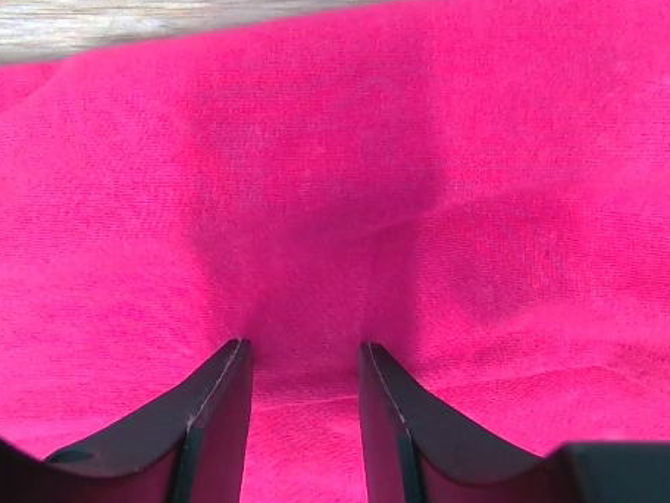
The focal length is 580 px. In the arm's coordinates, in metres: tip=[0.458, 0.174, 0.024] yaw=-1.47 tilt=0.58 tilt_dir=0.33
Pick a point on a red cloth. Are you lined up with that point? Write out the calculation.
Red cloth: at (513, 184)
Spot straight below the gripper: (305, 346)
Error right in the picture ≈ 0.049 m
Error up in the picture ≈ 0.045 m
Picture right, in the arm's axes = (cos(yaw), sin(yaw)) = (cos(-1.47), sin(-1.47)) = (0.101, -0.995)
Picture up, in the arm's axes = (-sin(yaw), cos(yaw)) = (0.995, 0.101)
Move = error right × picture right + error up × picture up = 0.049 × (0.101, -0.995) + 0.045 × (0.995, 0.101) = (0.050, -0.044) m
Target = tip + move = (0.458, 0.174) + (0.050, -0.044) = (0.508, 0.130) m
Distance to move = √(0.050² + (-0.044)²) = 0.067 m
Lined up (within 0.02 m)? 0.067 ≥ 0.02, so no
